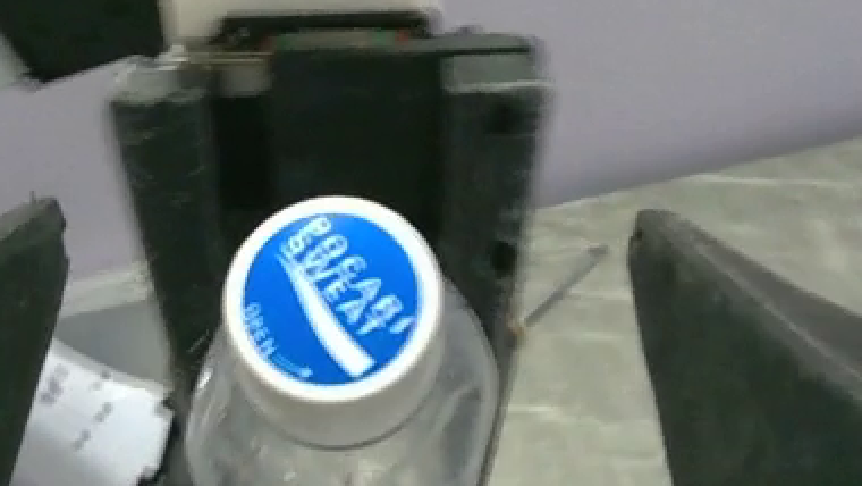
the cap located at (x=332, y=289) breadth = 1.2 in
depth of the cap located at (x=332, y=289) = 5.2 in
